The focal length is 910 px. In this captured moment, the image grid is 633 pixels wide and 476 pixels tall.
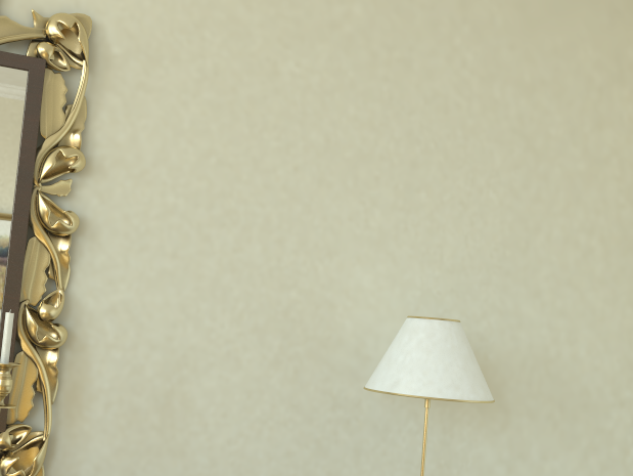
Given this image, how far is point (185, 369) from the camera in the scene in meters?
2.71

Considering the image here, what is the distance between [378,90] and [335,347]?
87 cm

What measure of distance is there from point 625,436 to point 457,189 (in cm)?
114

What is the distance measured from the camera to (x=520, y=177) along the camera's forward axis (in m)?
3.30

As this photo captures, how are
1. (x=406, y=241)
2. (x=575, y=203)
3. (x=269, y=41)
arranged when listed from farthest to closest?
1. (x=575, y=203)
2. (x=406, y=241)
3. (x=269, y=41)

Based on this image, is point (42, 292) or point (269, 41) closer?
point (42, 292)

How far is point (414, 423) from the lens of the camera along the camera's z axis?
120 inches

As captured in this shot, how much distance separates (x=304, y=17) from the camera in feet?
9.70

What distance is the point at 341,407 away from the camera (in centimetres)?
294

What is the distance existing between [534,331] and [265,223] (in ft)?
3.60

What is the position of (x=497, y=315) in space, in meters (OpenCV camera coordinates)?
(0.63, 0.27, 3.23)

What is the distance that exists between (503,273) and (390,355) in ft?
2.48

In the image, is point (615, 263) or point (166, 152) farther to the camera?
point (615, 263)

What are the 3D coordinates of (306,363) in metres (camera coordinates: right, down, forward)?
(-0.03, 0.40, 2.89)

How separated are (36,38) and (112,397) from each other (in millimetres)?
1057

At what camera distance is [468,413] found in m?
3.15

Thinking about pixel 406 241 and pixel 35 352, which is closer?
pixel 35 352

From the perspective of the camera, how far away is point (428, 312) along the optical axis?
3106 mm

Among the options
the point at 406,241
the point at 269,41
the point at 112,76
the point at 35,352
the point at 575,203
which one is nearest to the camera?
the point at 35,352

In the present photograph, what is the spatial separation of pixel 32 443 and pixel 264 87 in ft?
4.23

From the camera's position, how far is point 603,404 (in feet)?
11.2

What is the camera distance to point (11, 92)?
8.13 feet

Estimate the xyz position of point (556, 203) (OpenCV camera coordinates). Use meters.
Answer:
(0.86, -0.13, 3.37)
